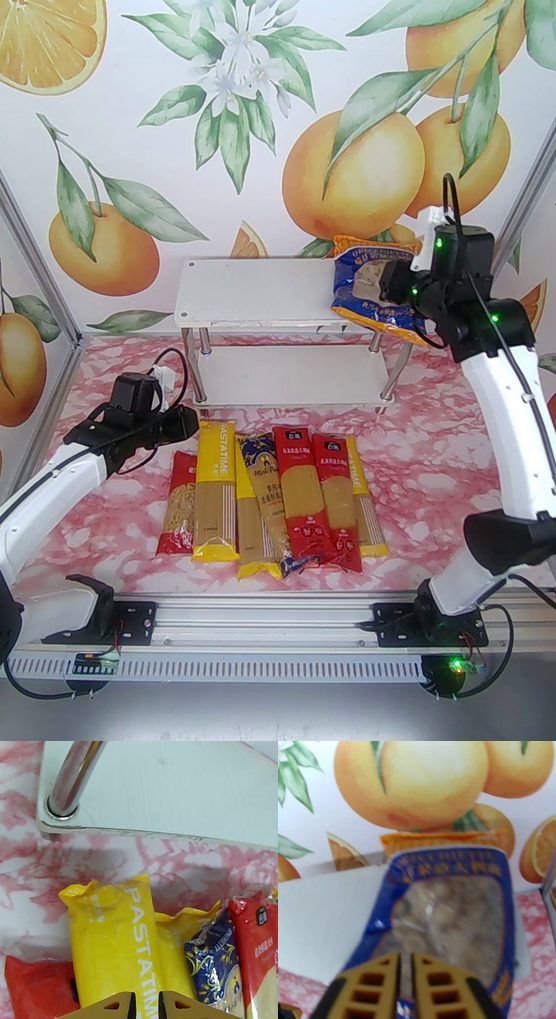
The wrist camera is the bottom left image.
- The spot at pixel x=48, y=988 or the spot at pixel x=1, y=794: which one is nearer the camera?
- I'd say the spot at pixel x=48, y=988.
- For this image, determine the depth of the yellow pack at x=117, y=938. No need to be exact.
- 19 cm.
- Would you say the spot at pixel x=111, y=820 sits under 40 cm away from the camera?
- yes
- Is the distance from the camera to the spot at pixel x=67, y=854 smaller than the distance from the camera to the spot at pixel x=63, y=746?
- no
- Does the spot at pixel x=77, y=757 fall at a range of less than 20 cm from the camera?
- yes
